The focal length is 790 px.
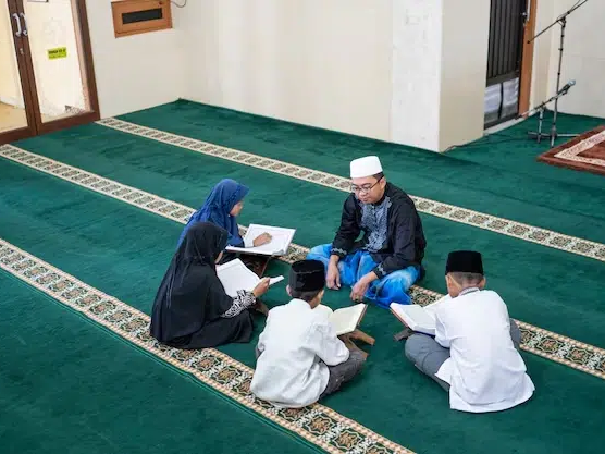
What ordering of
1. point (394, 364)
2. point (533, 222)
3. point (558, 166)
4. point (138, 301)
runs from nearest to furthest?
1. point (394, 364)
2. point (138, 301)
3. point (533, 222)
4. point (558, 166)

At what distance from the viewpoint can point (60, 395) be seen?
343 cm

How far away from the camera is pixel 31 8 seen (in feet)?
23.6

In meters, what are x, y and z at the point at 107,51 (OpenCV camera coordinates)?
(-1.92, -1.72, 7.77)

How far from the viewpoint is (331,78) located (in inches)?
278

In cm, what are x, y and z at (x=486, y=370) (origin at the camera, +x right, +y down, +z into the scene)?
(72, 56, 310)

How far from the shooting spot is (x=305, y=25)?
710cm

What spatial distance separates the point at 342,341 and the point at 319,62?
4087 mm

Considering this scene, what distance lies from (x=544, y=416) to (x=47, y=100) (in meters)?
5.79

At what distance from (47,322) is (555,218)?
125 inches

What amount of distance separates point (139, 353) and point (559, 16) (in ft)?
17.4

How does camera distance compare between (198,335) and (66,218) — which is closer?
(198,335)

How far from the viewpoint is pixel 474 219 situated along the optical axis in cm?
513

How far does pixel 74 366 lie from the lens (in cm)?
365

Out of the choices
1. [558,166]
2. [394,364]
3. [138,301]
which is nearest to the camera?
[394,364]

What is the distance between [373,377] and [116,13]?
5.51 m

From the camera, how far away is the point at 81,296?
169 inches

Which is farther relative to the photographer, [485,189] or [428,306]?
[485,189]

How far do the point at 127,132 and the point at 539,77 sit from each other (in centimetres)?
388

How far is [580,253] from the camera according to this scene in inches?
182

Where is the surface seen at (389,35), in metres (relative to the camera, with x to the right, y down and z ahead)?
(0.70, -1.56, 6.47)

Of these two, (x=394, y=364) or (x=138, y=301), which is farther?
(x=138, y=301)

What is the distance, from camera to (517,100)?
7.38 meters
